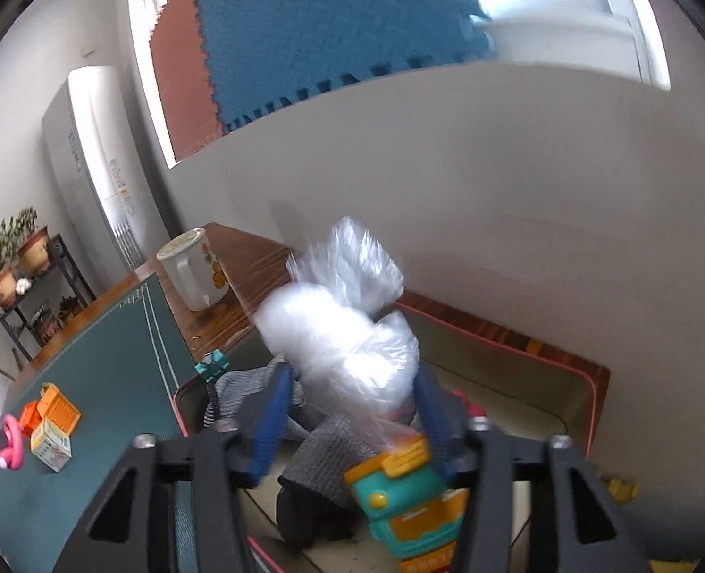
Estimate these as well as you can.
From the look of it, the red container located at (588, 387) is 12 centimeters from the camera.
The camera sees point (323, 164) at a depth of 32 centimeters.
The camera depth at point (323, 491) is 12 centimeters.
The range from the camera to point (314, 541) is 13 centimeters.
